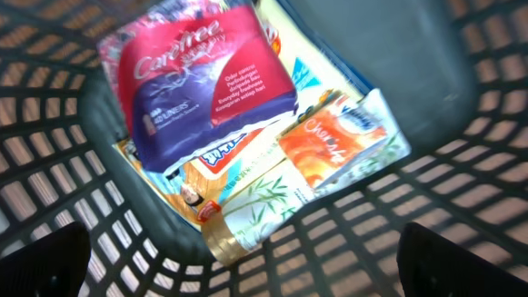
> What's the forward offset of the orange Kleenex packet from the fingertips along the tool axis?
5.9 inches from the fingertips.
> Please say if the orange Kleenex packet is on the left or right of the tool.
It's right for the orange Kleenex packet.
